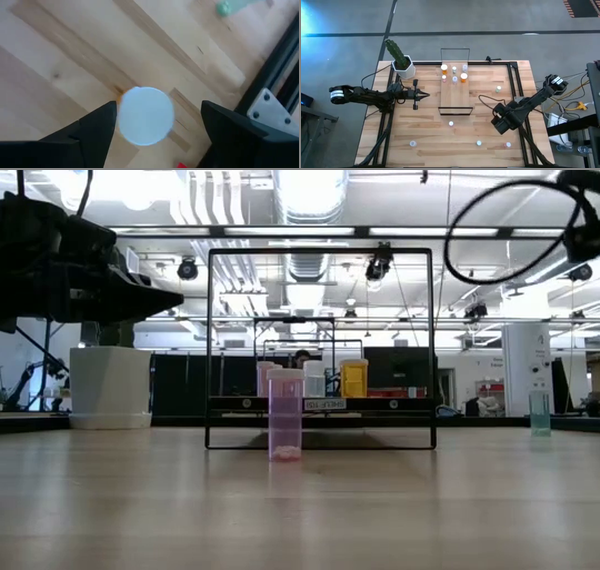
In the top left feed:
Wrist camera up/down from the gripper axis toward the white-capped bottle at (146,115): Down.
